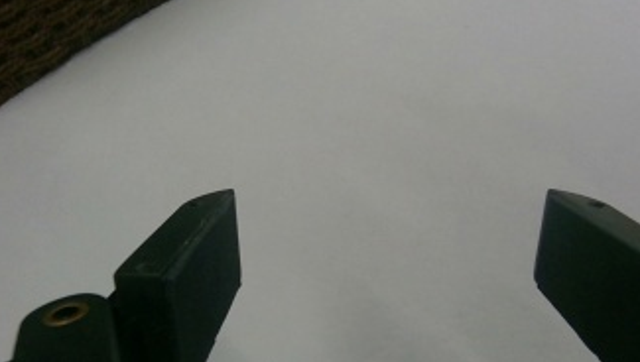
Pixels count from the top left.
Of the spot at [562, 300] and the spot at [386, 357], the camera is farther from the spot at [386, 357].
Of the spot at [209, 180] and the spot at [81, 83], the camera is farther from the spot at [81, 83].
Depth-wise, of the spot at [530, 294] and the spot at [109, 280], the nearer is the spot at [530, 294].
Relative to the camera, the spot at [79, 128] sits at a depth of 273 mm.
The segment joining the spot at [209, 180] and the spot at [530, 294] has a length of 165 mm.
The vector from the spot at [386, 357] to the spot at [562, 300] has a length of 93 mm.
